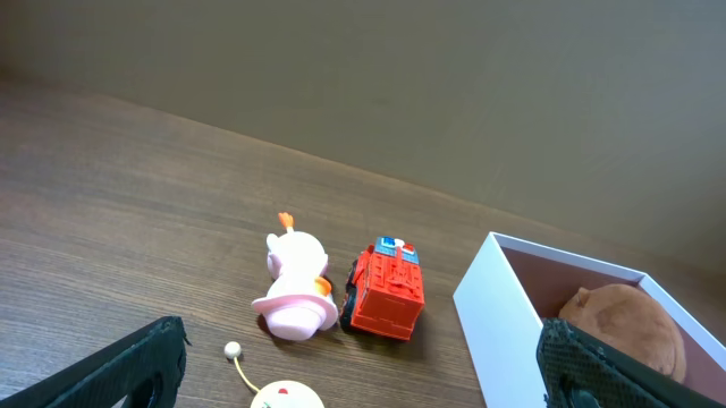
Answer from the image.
Query: Is the brown plush toy at pixel <618, 315> leftwards compared to the claw?
Result: no
Query: How deep is the brown plush toy at pixel <618, 315> relative to the fingertips, in the gripper's pointing direction in mm? Use a full sentence.
Result: The forward offset of the brown plush toy at pixel <618, 315> from the gripper's fingertips along the gripper's axis is 191 mm.
